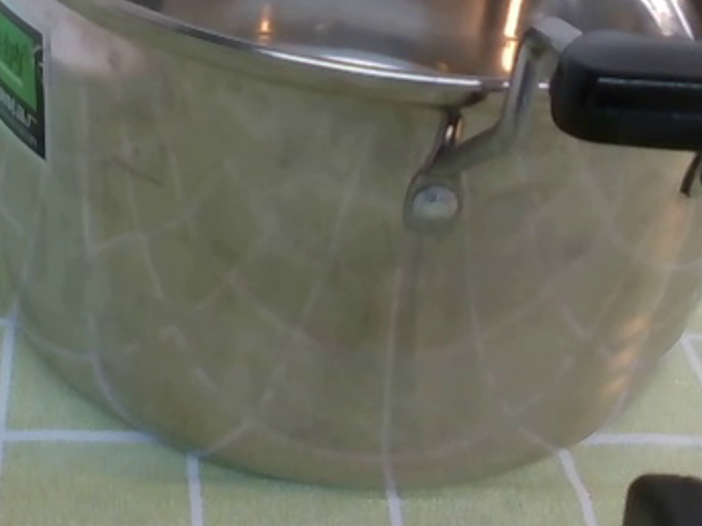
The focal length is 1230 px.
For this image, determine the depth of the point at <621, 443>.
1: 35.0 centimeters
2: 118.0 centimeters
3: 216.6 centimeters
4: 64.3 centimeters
1
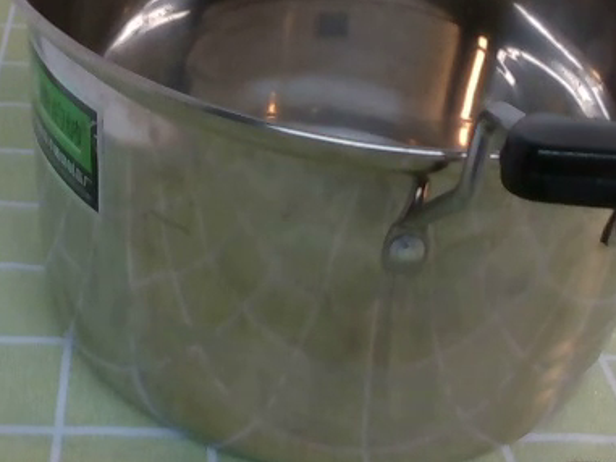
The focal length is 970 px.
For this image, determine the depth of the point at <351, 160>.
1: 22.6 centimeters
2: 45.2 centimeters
1
